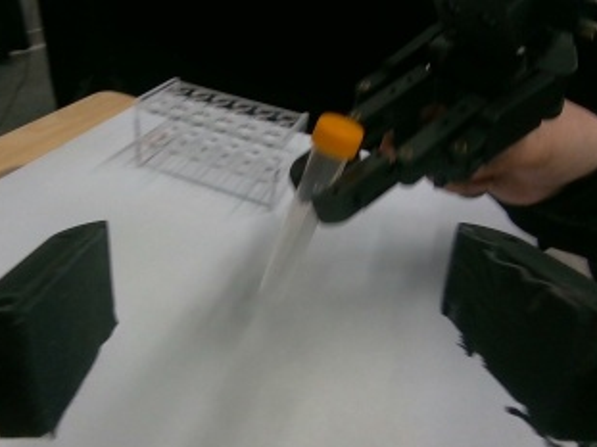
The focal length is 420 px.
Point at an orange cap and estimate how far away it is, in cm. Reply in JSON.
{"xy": [336, 137], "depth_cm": 17.9}
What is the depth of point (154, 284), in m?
0.320
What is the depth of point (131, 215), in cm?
38.1
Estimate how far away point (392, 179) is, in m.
0.197
